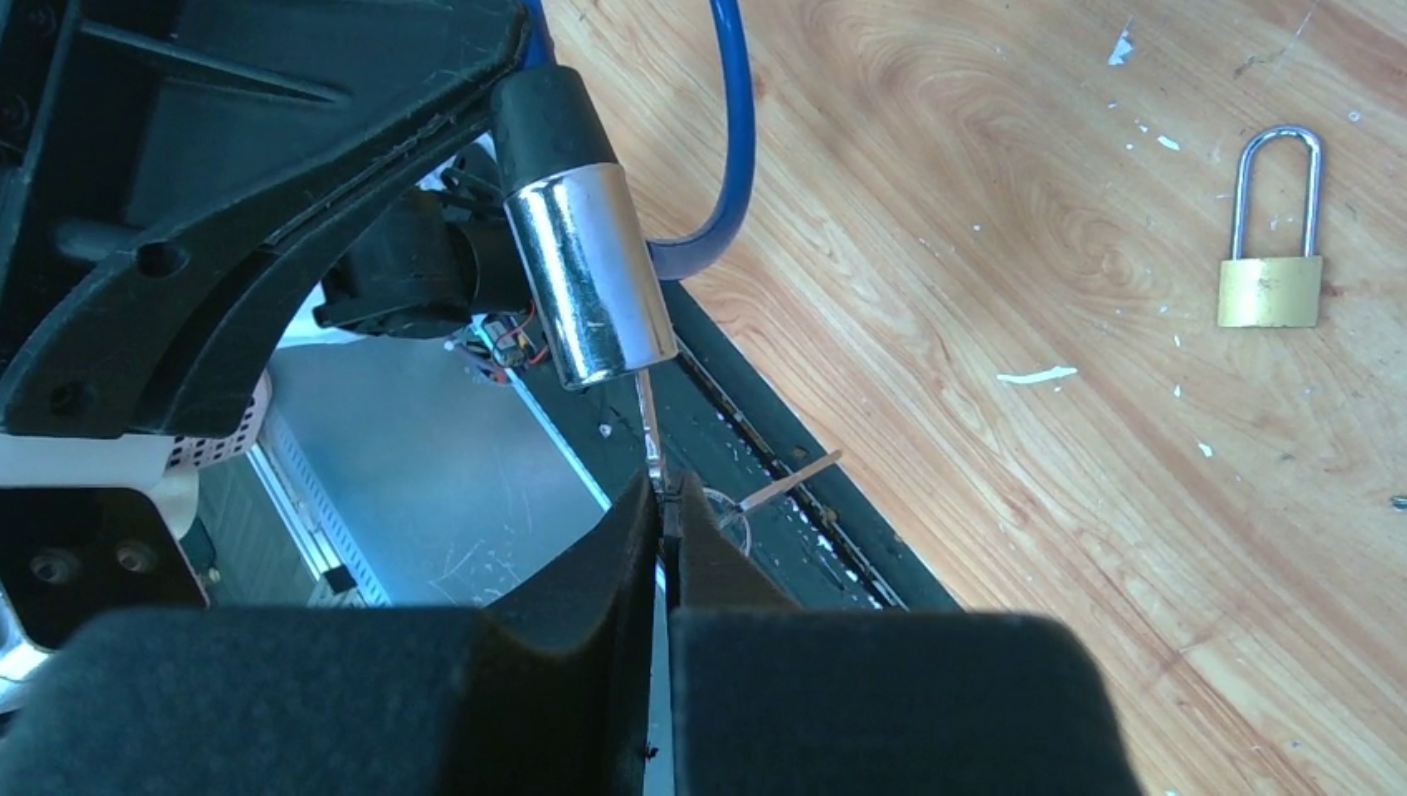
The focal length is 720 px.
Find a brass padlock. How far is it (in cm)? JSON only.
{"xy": [1268, 282], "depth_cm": 26.1}
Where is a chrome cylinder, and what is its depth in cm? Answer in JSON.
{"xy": [573, 219], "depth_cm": 13.3}
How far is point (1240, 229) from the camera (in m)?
0.27
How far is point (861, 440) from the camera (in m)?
0.39
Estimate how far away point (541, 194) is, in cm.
13.2
